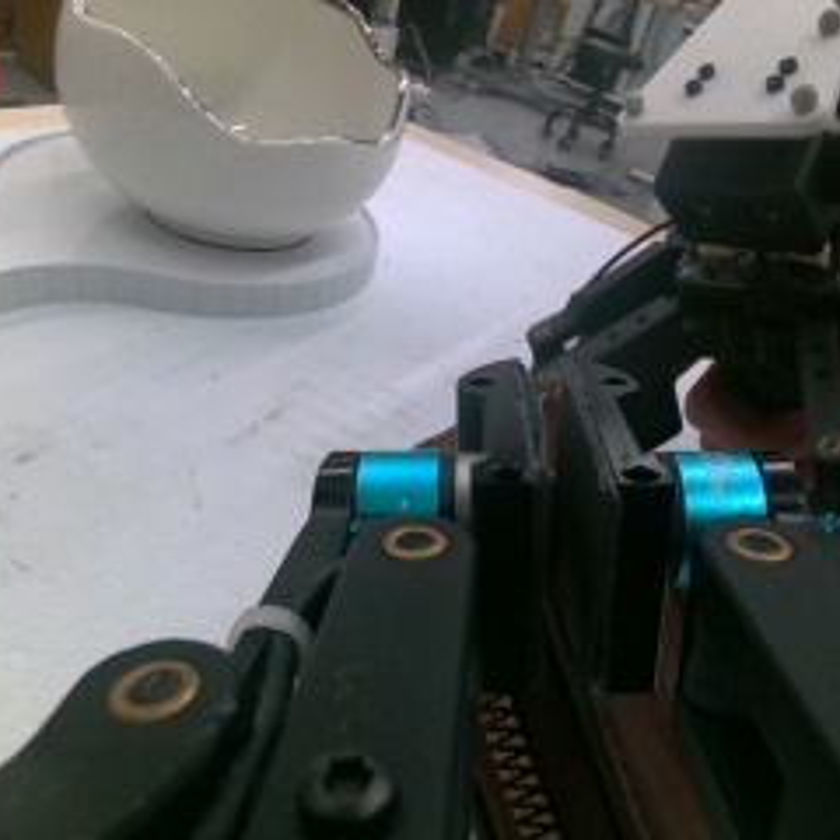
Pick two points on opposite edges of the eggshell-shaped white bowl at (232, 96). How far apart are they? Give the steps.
Actual size ≈ 12.5 cm
Opposite edges: (71, 124), (404, 124)
Apparent size = 404 - 71 = 333 px
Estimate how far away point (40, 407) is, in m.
0.228
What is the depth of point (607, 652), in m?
0.088
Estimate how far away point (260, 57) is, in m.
0.355
